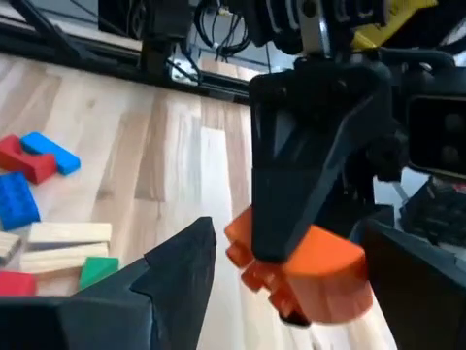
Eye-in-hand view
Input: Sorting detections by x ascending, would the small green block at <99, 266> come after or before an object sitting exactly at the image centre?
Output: before
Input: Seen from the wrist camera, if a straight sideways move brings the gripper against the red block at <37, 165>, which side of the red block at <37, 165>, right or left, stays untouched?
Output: left
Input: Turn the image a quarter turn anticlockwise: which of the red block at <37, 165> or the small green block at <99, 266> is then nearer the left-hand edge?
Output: the red block
